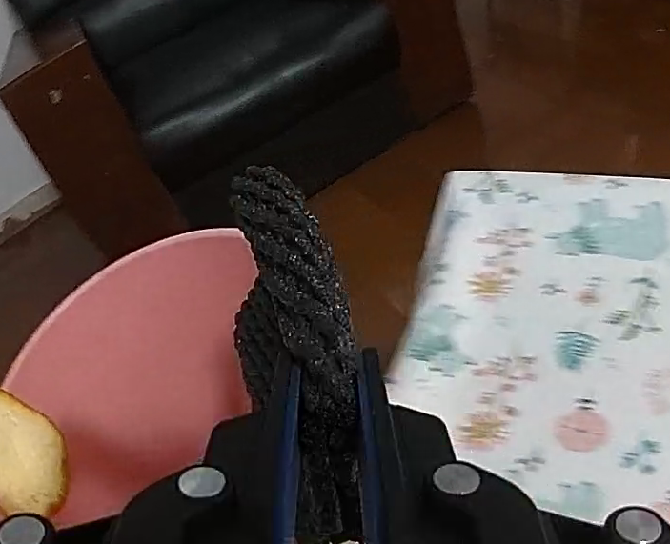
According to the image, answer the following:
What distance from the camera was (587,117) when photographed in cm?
116.9

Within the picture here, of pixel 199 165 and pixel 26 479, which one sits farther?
pixel 199 165

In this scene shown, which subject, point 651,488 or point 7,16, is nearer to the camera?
point 651,488

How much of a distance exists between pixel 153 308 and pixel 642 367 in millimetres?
302

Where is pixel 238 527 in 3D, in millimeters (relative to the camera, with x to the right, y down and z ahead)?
(-13, 34, 73)

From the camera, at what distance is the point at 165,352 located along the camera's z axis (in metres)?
0.401

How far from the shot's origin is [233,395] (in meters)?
0.428

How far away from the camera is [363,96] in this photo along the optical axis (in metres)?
1.167

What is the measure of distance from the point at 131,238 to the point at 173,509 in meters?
1.098

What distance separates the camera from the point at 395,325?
0.949m

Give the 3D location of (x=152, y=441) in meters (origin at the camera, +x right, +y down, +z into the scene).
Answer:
(-0.134, 0.127, 0.407)

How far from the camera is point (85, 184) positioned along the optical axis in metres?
0.996

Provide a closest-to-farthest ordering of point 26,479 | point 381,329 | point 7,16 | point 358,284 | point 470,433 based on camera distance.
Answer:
point 26,479 → point 470,433 → point 381,329 → point 358,284 → point 7,16

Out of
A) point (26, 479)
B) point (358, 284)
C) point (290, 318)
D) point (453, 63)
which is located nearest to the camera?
point (290, 318)

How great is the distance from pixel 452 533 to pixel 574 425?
0.636ft

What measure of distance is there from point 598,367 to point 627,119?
107.5 centimetres

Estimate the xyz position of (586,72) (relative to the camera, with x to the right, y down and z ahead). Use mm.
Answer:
(623, -480, 1291)

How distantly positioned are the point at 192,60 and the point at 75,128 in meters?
0.343

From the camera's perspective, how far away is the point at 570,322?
0.905 ft

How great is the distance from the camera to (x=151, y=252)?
372 millimetres

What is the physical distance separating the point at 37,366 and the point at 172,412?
109 mm

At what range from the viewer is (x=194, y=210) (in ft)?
3.686

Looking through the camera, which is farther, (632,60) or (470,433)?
(632,60)
